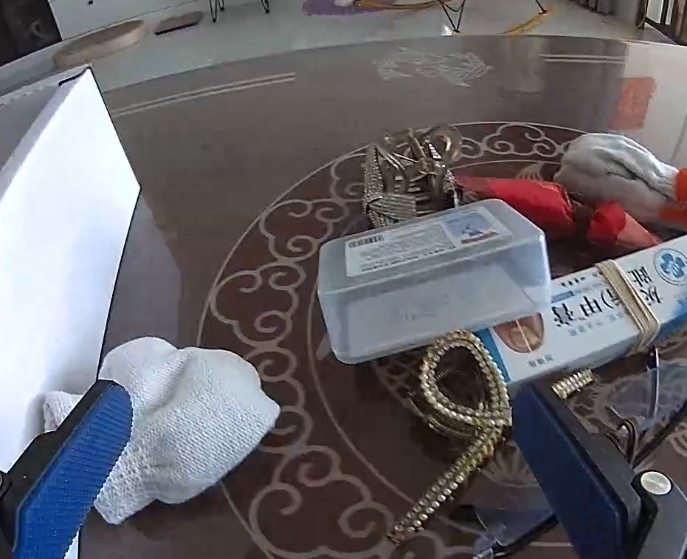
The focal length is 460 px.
quick q: the surface at <465, 57> farther from cam than the blue toothpaste carton near <620, 317>? Write 1 for yes and 0 for no.
1
Calculate the distance from the white knit glove near <191, 422> to the white box near <36, 259>. Measure in inches. Roughly is fine. Spell it out.
four inches
Can you see whether the sparkly woven bag near <412, 178> or the surface at <356, 350> is farther from the camera?
the sparkly woven bag near <412, 178>
What's the 3D distance the surface at <356, 350> to the blue toothpaste carton near <620, 317>? Measure in inches. Roughly is fine. Spell it out.
five inches
Guess how far the white box near <36, 259> is from the lens. Measure in inches. Roughly is fine. Spell it out.
seven inches
Work out whether the worktop near <663, 126> or the white knit glove near <191, 422> is the more distant one.
the worktop
I'd like the distance from the camera to the surface at <91, 26>. Measure in inches. Roughly is fine. Spell it out.
ninety-one inches
Which is the more faraway one, the surface at <282, 540> or the surface at <676, 249>?
the surface at <676, 249>
